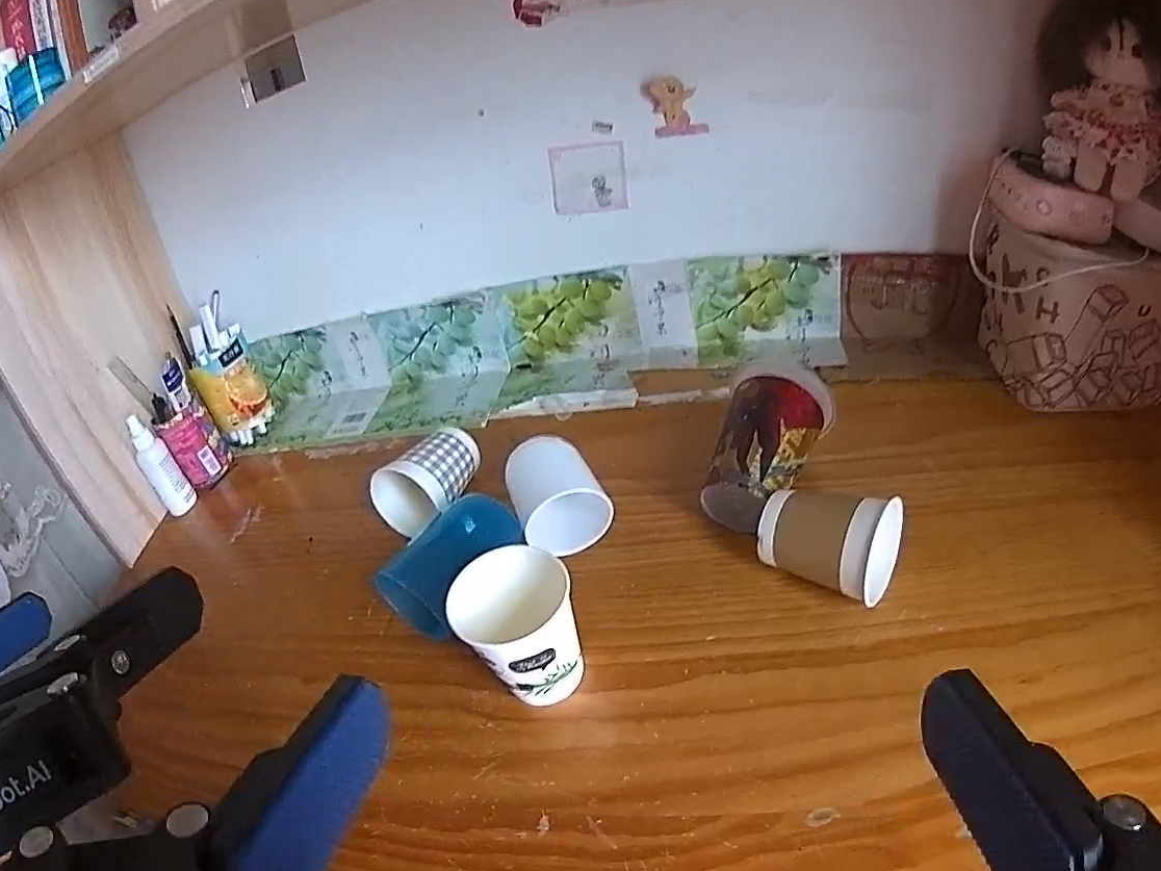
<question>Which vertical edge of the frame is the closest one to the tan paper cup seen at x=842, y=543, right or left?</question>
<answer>right</answer>
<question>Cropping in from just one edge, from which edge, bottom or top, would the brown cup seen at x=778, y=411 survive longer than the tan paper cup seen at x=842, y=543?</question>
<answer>bottom</answer>
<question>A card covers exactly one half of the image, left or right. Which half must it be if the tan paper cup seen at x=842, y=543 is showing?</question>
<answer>left</answer>
